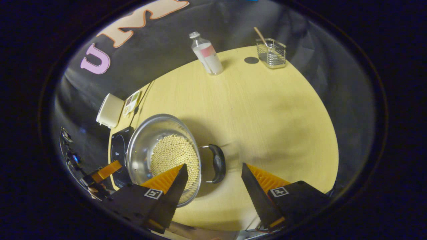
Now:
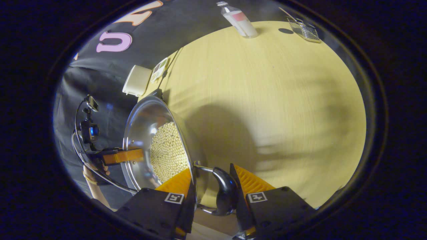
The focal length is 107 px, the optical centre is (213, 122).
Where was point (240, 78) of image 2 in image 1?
[204, 120]
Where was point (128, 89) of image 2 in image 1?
[102, 119]
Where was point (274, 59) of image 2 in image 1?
[235, 97]
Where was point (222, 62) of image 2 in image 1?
[188, 103]
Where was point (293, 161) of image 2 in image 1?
hidden
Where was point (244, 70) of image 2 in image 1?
[207, 111]
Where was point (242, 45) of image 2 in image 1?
[207, 83]
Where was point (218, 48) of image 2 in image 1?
[185, 86]
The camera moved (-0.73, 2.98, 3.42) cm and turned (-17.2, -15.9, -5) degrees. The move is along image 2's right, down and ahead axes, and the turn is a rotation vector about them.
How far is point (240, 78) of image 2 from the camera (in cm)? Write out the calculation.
In image 1: (204, 120)
Lens distortion: too large to triangulate
Estimated depth ≈ 23.8 cm
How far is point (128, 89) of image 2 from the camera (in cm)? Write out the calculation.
In image 1: (102, 119)
Lens distortion: too large to triangulate
Estimated depth ≈ 49.5 cm
